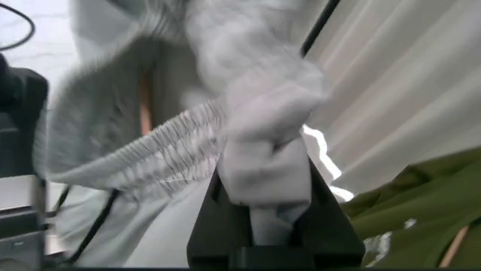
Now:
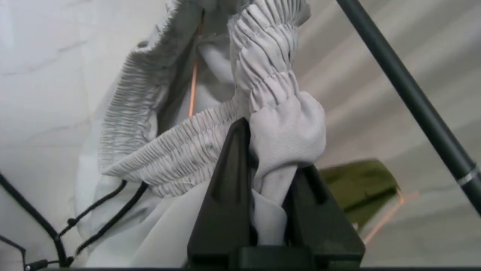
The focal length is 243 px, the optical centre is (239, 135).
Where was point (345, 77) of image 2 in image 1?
[458, 57]
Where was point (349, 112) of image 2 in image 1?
[468, 99]
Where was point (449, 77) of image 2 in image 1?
out of view
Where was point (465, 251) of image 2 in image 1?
out of view
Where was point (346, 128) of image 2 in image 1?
[466, 119]
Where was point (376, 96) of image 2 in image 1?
out of view
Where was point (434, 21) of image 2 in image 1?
out of view
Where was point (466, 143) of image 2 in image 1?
out of view
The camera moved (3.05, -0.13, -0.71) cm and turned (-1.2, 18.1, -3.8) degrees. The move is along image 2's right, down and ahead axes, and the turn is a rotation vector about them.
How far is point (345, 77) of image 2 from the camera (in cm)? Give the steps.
In image 1: (458, 57)
Lens distortion: small
With the camera's turn undone = (458, 57) rotated by (1.2, -18.1, 3.8) degrees = (351, 77)
Shift in x = 351 − 345 = 6 px, too small to triangulate
Estimated depth ≈ 104.7 cm
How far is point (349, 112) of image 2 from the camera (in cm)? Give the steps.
In image 1: (468, 99)
Lens distortion: small
With the camera's turn undone = (468, 99) rotated by (1.2, -18.1, 3.8) degrees = (355, 111)
Shift in x = 355 − 349 = 6 px, too small to triangulate
Estimated depth ≈ 103.5 cm
